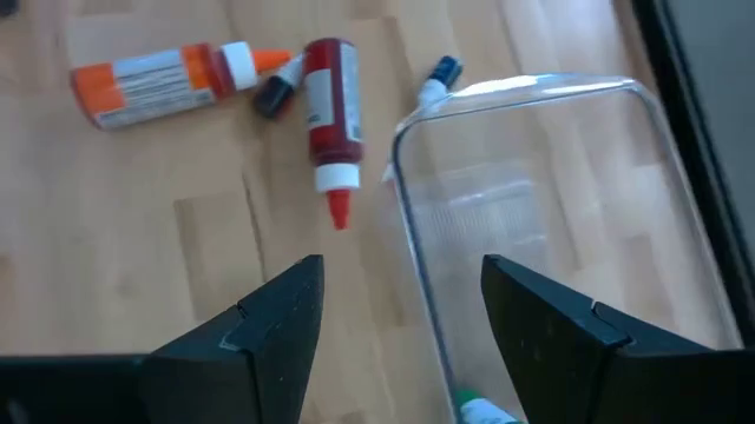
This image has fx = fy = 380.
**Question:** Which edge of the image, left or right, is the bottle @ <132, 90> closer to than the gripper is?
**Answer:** Left

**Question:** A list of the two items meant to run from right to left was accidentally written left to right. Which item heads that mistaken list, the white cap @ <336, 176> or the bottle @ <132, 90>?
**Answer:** The bottle

